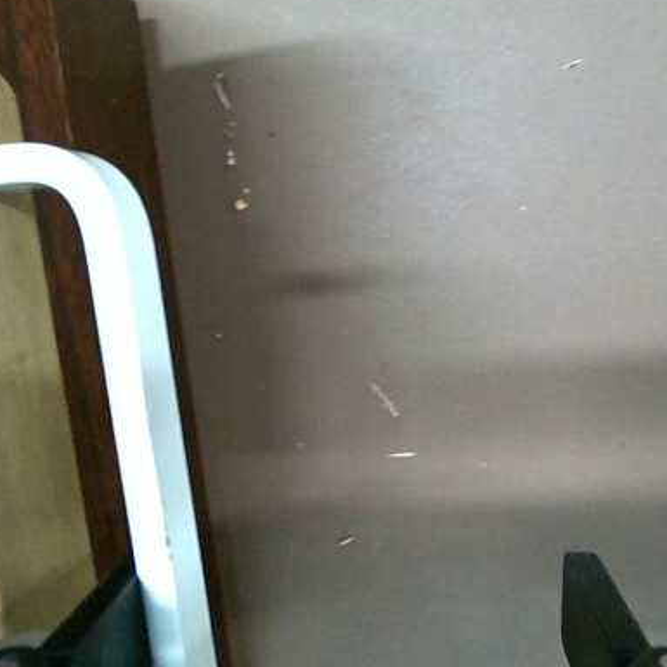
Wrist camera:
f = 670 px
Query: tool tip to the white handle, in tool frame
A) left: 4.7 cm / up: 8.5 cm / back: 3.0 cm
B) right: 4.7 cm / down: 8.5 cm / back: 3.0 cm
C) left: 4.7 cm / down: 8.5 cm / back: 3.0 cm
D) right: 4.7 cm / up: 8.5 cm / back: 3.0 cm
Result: A
